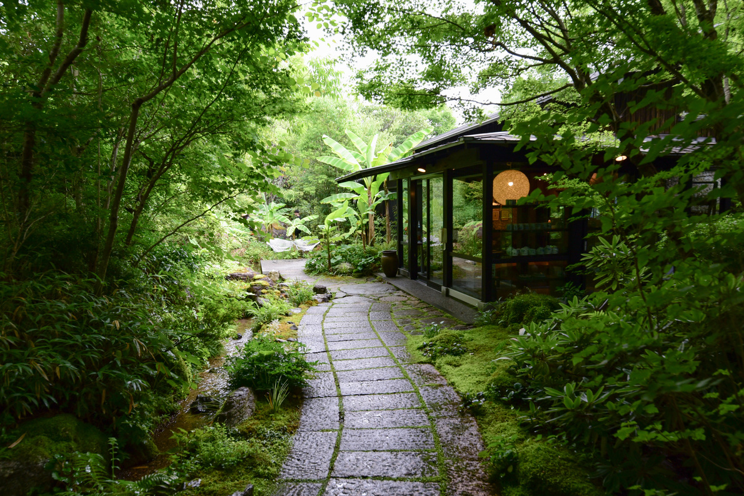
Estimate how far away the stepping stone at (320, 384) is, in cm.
411.7
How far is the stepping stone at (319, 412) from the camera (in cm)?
356.2
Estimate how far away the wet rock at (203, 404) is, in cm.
394.9
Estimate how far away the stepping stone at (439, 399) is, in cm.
373.4
